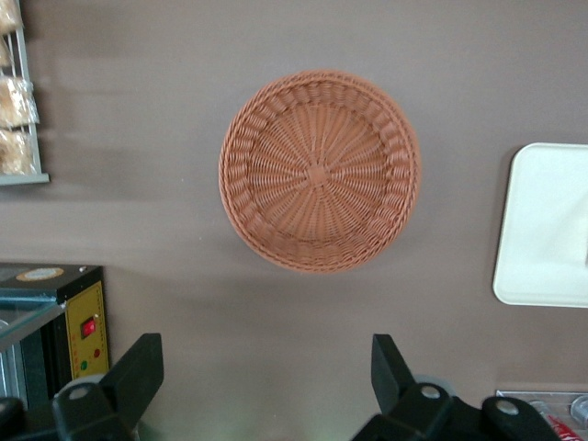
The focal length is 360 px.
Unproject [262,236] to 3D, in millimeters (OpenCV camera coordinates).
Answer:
(-53, 17, 551)

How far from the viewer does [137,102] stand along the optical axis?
1.826 feet

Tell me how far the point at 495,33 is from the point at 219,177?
464mm

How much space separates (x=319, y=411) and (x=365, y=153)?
0.466m

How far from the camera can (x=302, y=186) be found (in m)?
0.563

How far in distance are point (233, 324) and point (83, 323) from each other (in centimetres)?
23.3

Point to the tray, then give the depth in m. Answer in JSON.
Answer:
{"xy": [547, 231], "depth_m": 0.579}

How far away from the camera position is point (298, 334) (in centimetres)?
62.3

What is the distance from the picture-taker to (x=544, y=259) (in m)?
0.588

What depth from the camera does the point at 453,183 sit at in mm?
570

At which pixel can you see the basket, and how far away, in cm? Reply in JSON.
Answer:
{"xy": [319, 171], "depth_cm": 55.8}

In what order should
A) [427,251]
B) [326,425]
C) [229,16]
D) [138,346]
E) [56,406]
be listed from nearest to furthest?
[56,406]
[138,346]
[229,16]
[427,251]
[326,425]

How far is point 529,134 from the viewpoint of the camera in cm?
55.4

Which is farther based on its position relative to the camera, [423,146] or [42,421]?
[423,146]

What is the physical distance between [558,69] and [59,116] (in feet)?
2.542

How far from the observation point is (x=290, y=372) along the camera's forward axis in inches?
25.05

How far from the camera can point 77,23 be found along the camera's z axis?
1.765ft

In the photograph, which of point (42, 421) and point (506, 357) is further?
point (506, 357)

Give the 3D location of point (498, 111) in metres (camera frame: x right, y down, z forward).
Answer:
(0.313, -0.176, 0.548)
